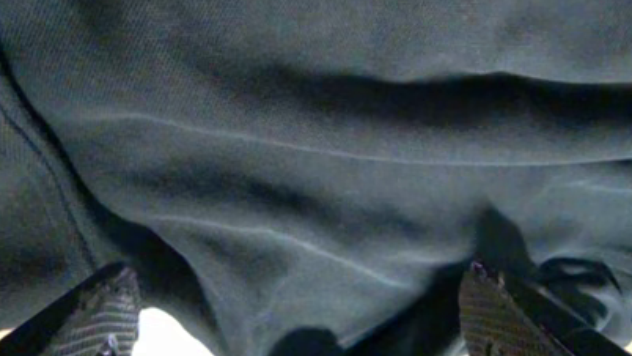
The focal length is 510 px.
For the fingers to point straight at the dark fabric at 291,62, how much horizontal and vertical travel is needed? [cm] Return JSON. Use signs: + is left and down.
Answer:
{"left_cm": 0.2, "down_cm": -1.9}
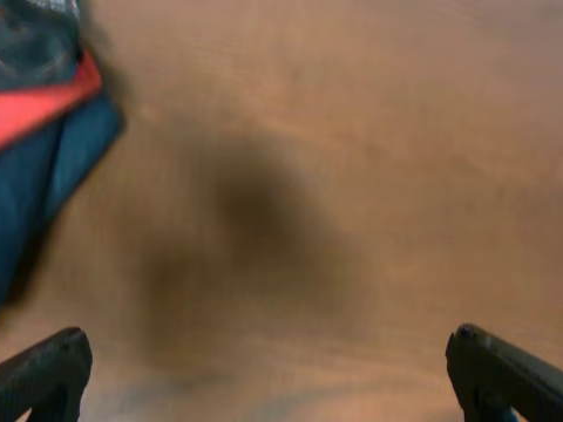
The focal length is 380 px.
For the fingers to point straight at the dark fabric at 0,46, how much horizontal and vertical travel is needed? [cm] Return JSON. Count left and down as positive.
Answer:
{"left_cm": 12.2, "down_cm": -6.4}
